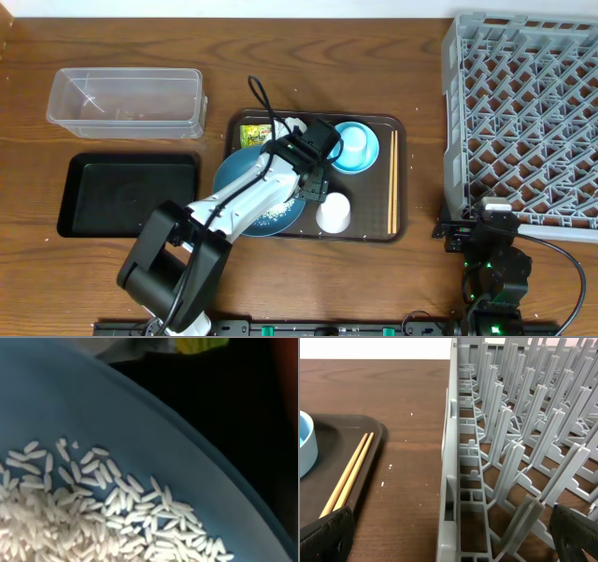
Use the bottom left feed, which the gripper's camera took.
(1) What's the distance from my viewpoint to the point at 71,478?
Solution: It's about 124 mm away.
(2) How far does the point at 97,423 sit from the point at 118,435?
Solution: Best guess: 6 mm.
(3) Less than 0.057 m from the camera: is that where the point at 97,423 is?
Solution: nope
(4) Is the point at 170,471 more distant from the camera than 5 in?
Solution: nope
